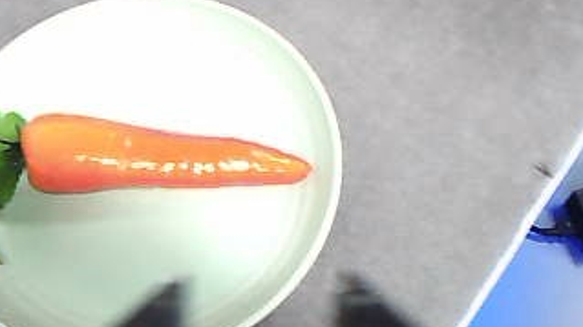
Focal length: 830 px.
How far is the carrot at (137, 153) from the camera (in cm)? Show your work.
True size ≈ 12.4 cm
Edges: (22, 153), (284, 153)
Size in pixels = 284 - 22 = 262 px
Distance from the camera = focal length * true size / size in pixels = 830 * 12.4 / 262 = 39.3 cm
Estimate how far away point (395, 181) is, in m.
0.420
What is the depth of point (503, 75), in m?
0.442
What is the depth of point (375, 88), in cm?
44.4
